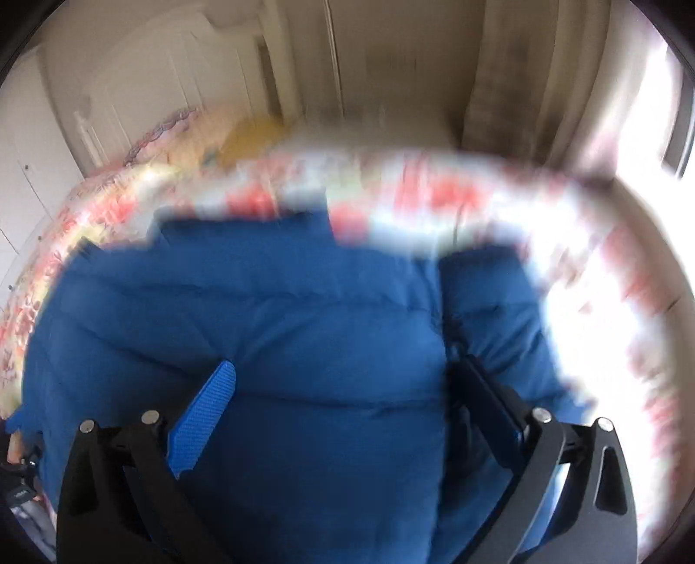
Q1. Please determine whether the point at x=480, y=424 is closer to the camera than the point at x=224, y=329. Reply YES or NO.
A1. YES

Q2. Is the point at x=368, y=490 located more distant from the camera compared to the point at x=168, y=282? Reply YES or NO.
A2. NO

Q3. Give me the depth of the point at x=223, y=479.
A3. Approx. 8.0 cm

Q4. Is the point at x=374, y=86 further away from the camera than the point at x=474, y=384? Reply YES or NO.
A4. YES

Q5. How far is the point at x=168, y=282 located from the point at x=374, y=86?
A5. Approx. 98.2 cm

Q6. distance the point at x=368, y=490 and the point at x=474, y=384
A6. Approx. 5.6 cm

